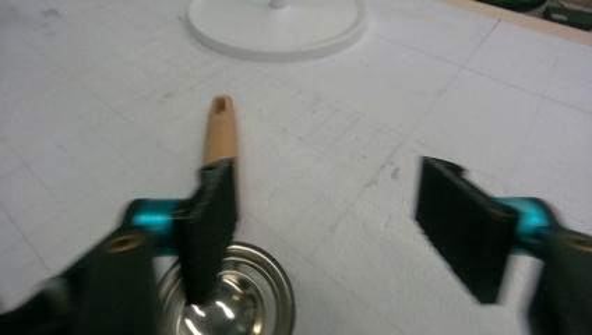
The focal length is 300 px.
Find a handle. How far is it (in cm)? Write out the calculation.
Pixel: (219, 131)
Edge pixels: (205, 130), (236, 130)
Apparent span = 236 - 205 = 31 px
Actual span ≈ 2.2 cm
Depth = focal length * actual span / apparent span = 300 * 2.2 / 31 = 21.3 cm
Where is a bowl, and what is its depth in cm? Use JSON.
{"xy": [231, 307], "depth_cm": 14.9}
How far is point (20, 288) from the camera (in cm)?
15.9
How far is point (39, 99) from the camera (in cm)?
25.6
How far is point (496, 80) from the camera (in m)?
0.284
